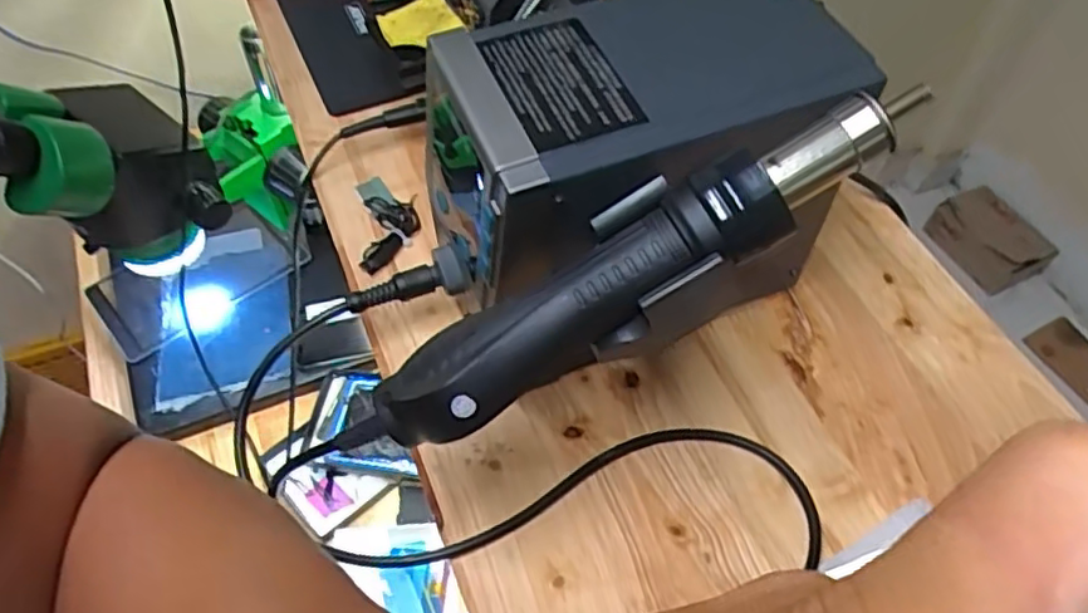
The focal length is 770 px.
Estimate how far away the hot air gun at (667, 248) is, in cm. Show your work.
Opposite edges: (345, 449), (929, 89)
Real size ≈ 27.7 cm
Apparent size = sqrt((929 - 345)^2 + (449 - 89)^2) = 686 px
Distance = focal length * real size / apparent size = 770 * 27.7 / 686 = 31.1 cm
